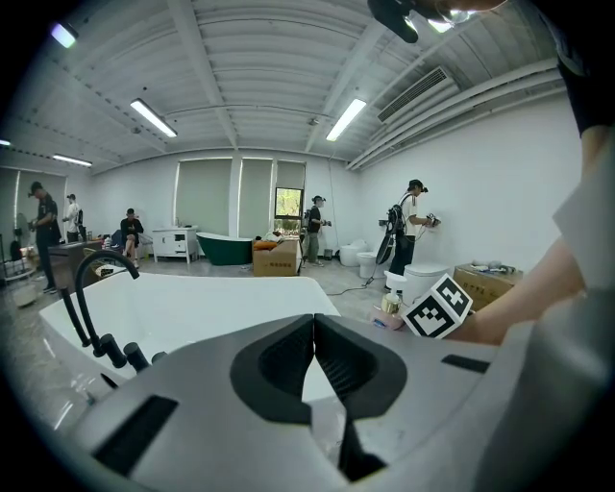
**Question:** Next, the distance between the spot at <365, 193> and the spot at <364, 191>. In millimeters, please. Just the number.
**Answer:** 80

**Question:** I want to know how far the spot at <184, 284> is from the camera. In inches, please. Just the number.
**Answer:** 27

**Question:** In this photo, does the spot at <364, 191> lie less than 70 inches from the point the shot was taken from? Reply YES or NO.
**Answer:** NO.

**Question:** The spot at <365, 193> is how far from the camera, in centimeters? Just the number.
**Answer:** 344

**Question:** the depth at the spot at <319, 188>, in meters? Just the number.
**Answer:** 3.54

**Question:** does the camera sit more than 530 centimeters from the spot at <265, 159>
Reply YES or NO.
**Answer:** NO.

